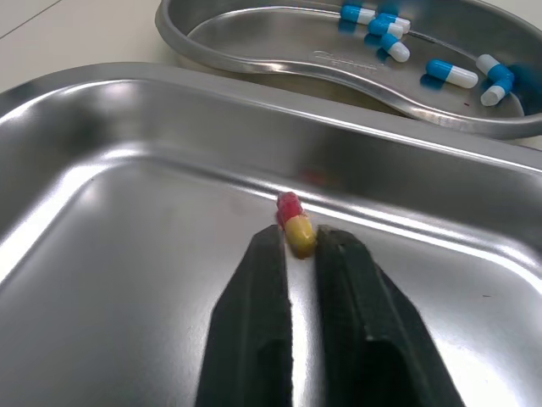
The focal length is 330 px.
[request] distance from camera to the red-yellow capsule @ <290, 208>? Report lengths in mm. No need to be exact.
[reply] 107 mm
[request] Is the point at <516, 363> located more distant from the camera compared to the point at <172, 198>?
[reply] No
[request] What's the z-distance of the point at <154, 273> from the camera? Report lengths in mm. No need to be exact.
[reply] 98 mm
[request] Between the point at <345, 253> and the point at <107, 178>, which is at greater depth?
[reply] The point at <107, 178>
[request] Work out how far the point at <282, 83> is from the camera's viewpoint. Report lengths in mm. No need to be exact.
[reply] 122 mm
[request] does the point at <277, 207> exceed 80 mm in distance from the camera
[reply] Yes
